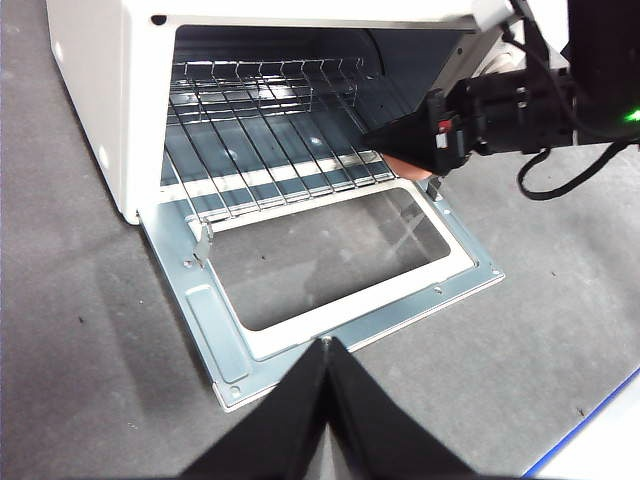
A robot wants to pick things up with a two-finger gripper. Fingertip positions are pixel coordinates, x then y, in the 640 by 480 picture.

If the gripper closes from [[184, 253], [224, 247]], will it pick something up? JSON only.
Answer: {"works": true}

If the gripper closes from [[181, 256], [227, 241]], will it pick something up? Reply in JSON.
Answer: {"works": true}

